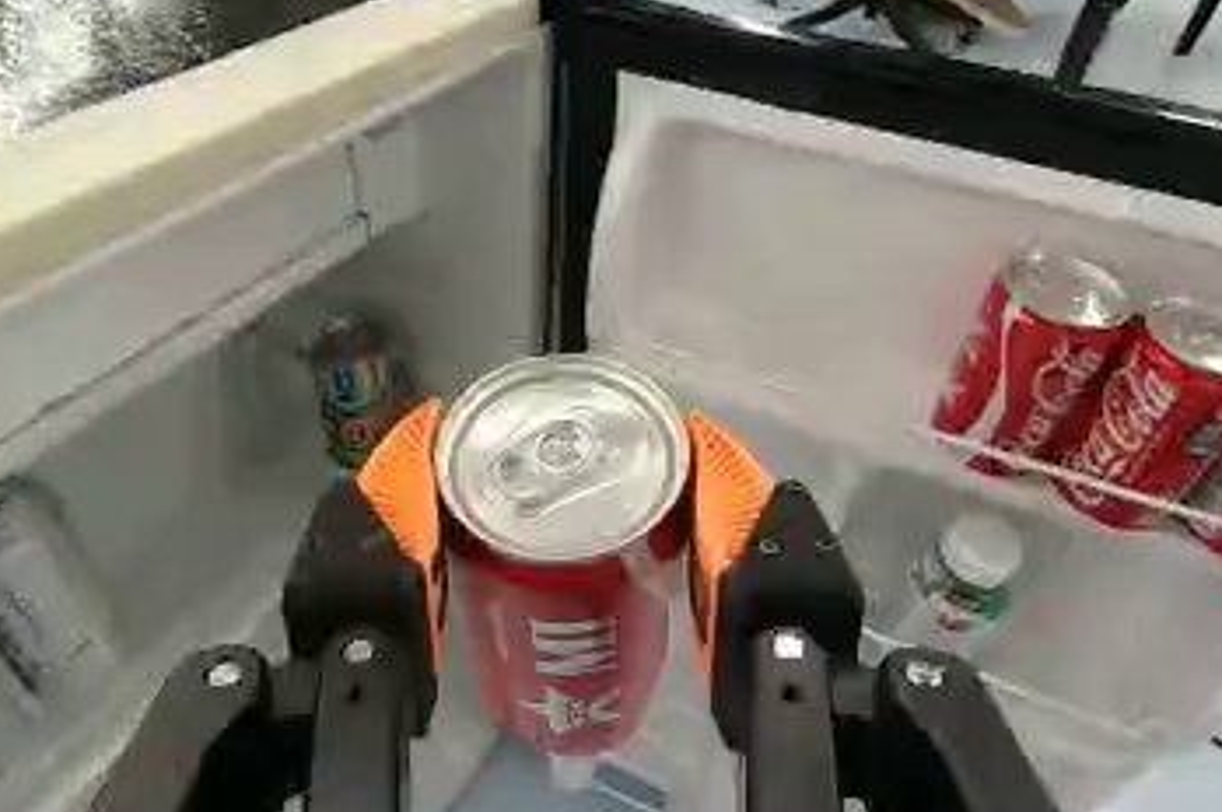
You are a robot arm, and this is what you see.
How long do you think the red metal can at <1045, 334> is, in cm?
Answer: Approx. 9.4 centimetres.
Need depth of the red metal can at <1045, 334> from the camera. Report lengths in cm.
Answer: Approx. 35.8 centimetres.
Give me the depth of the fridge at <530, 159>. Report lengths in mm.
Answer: Approx. 482 millimetres.
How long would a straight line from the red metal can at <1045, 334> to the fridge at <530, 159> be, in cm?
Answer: Approx. 27.6 centimetres.
